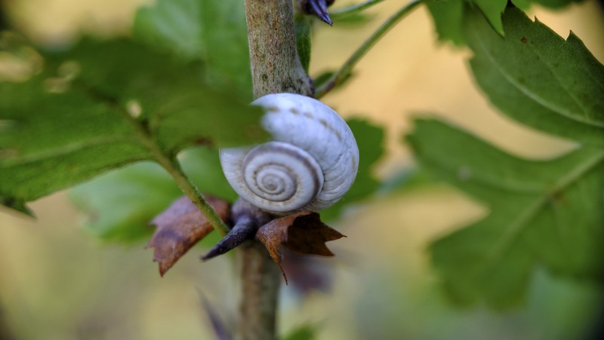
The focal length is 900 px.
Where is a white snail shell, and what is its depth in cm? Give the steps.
Position in the image: (295, 157)
Edges: (233, 188), (349, 128)
Apparent size = √((349 - 233)² + (188 - 128)²) = 131 px
Real size ≈ 1.4 cm
Distance from the camera = focal length × real size / apparent size = 900 × 1.4 / 131 = 9.6 cm
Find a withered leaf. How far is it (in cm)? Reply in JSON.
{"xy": [297, 236], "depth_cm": 9.7}
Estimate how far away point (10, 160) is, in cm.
9.3
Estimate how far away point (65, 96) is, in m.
0.086
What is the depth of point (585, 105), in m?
0.113
